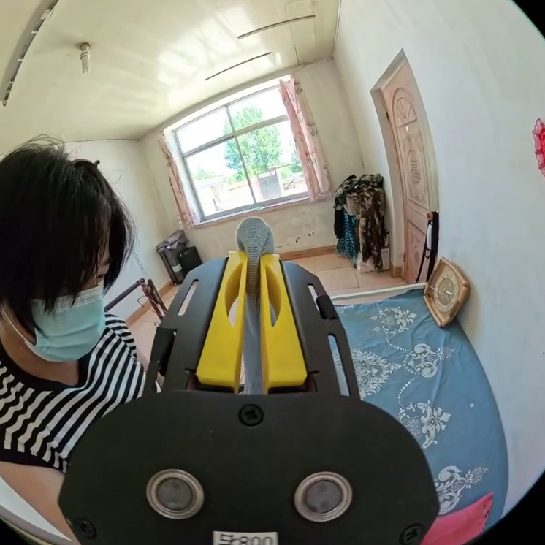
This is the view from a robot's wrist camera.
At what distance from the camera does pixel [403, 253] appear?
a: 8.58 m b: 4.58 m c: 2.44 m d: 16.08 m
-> c
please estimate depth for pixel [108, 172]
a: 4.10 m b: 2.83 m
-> b
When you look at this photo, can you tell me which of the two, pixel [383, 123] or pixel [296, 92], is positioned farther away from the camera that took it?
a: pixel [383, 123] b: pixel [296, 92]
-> b
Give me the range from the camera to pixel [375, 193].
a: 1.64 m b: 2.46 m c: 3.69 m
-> b
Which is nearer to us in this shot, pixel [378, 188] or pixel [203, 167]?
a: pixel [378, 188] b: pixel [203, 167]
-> a
